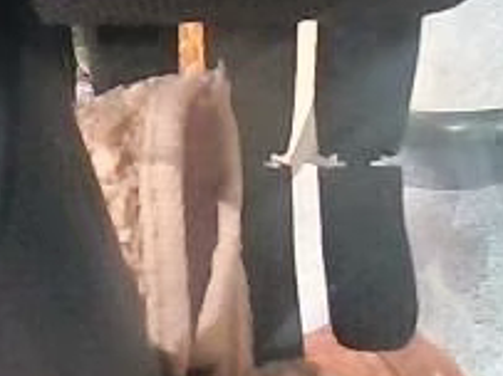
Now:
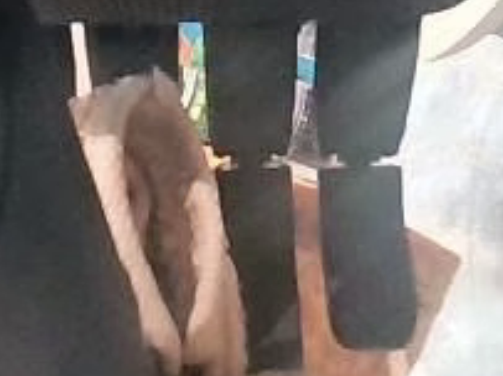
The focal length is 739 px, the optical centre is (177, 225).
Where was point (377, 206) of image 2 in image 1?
moved
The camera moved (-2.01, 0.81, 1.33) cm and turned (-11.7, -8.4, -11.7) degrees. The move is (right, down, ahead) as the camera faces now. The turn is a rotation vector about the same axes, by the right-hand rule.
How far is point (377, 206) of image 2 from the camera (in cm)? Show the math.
Match in image 1: it moved, so can't triangulate
Depth by eye ≈ 11.6 cm
